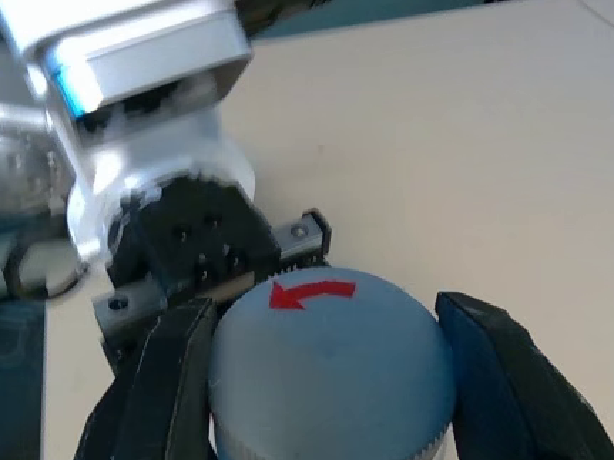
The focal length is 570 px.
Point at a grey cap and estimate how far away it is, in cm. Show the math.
Pixel: (334, 382)
Edges: (210, 385), (453, 385)
Size in the image = 453 - 210 = 243 px
True size: about 4.7 cm
Distance = focal length * true size / size in the image = 570 * 4.7 / 243 = 11.0 cm
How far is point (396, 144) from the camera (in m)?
0.494
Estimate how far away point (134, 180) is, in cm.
19.3
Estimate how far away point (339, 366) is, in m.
0.110
